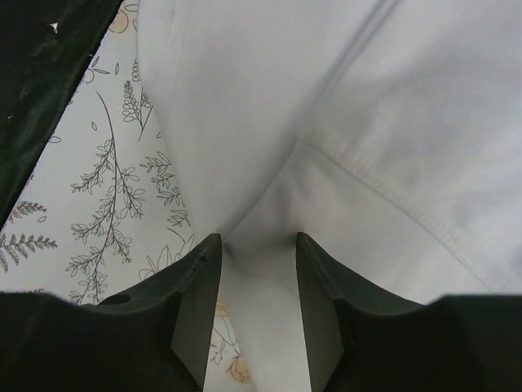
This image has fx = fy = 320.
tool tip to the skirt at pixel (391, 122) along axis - 5 cm
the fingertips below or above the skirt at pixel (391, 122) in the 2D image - below
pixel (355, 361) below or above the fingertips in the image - below
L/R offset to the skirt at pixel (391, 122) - 7 cm to the right
